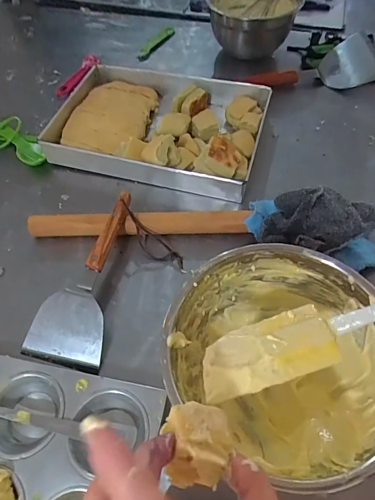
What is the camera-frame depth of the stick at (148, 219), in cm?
48.3
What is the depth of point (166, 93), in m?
0.55
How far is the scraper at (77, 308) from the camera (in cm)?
44.0
